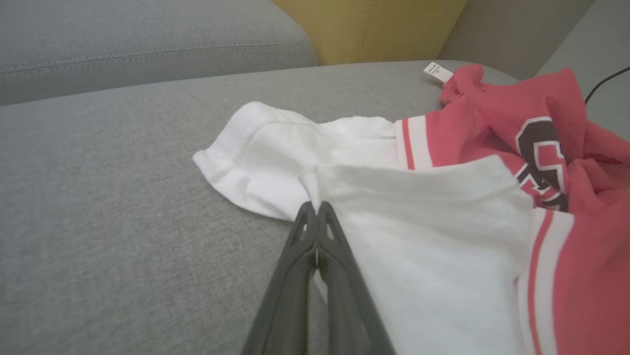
**Please tell me the depth of point 523,221 as seen from the camera.**
10.9 centimeters

**Please tell me the depth of the white sleeve at 418,222 as seen from the camera.**
10.8 centimeters

**Please tell me the depth of point 172,36 as seen from the camera.**
32.8 centimeters

**Please tell me the depth of point 188,86 as seen from the camera.**
21.1 centimeters

**Please tell me the depth of point 87,197 as seen from the camera.**
11.8 centimeters

**Please tell me the depth of point 198,110 as seen from the camera.**
18.3 centimeters

**Say how far the white sleeve at 418,222 is from point 188,86.**
21.8 centimeters

**Report the depth value at point 384,112.**
22.3 centimeters

